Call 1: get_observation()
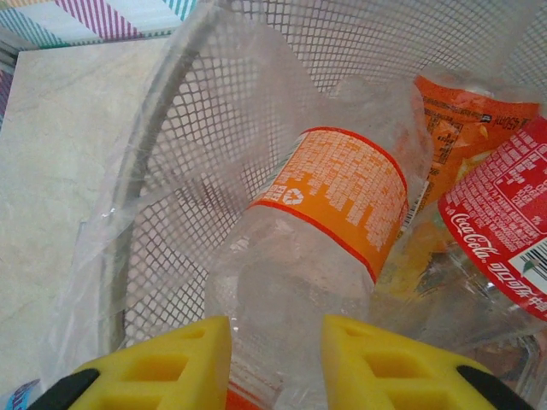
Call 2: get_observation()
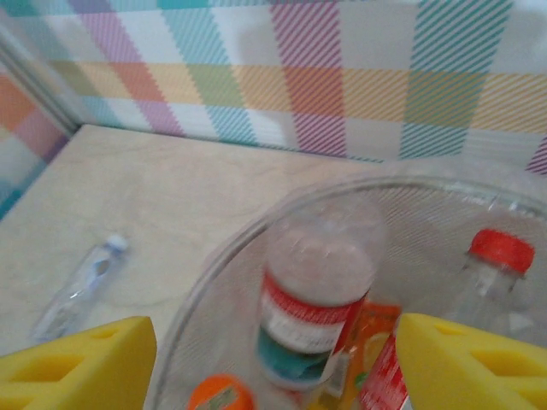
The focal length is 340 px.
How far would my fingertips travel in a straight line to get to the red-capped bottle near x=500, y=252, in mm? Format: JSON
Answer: {"estimate_mm": 158}
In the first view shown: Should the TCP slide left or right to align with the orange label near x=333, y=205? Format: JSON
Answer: {"estimate": "right"}
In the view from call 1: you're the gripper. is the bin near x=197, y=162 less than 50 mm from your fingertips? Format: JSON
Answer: {"estimate": false}
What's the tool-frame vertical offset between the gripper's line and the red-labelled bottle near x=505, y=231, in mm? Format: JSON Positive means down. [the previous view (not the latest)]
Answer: {"down_mm": -17}
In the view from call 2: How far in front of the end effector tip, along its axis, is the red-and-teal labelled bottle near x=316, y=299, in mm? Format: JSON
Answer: {"estimate_mm": 62}
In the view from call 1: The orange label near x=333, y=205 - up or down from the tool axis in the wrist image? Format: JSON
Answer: {"estimate": "up"}
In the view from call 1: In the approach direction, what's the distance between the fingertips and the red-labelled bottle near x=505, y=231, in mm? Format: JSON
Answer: {"estimate_mm": 26}
